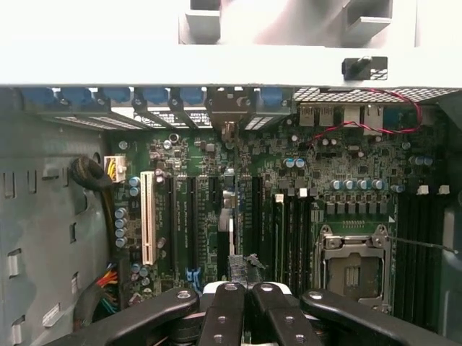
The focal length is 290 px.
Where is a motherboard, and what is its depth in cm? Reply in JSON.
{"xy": [300, 205], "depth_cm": 26.5}
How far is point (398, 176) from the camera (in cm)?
27.5
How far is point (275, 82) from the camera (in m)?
0.12
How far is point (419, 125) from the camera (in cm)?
26.2
